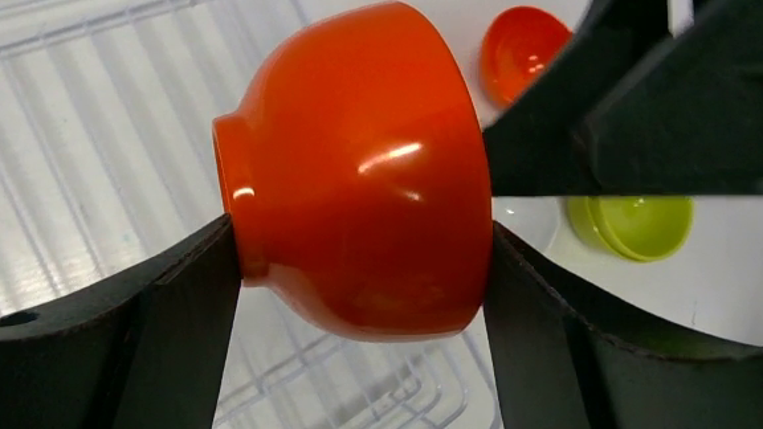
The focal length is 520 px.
- What's the orange bowl at (x=353, y=160)'s width?
1: 6.7cm
2: 4.0cm
3: 11.1cm
4: 2.4cm
- 1
- What's the 3D distance the green bowl at (x=641, y=229) to the orange bowl at (x=353, y=160)?
1: 21.5cm
2: 46.3cm
- 2
- what is distance of the green bowl at (x=641, y=229) to the camera
1: 520.8cm
2: 238.7cm
3: 109.4cm
4: 50.1cm
- 4
